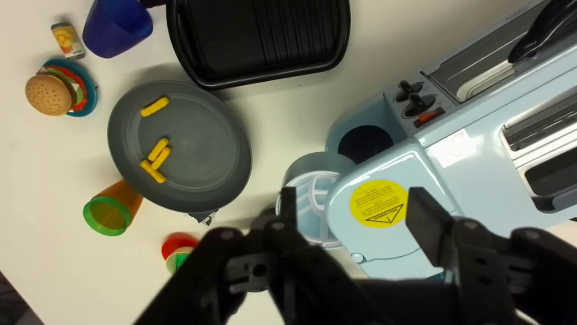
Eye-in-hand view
Input: From this vantage point, how far off is the spot at pixel 273,99 in cm? Format: JSON
Output: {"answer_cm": 56}
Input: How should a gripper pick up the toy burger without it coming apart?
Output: Grip it gently around its sides and keep it level, in case its layers are loose.
Input: Depth estimate for the spot at pixel 46,157, please. Use cm. Format: JSON
Output: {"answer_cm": 66}
Input: If I'm looking through this camera, how far away is the spot at pixel 80,178 in cm? Format: JSON
Output: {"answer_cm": 68}
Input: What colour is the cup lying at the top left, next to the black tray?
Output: Dark blue
Input: does the camera sit more than 27cm from the yellow sticker @ 378,203
Format: JSON
Output: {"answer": true}
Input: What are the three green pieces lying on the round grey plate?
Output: The pieces are yellow, not green
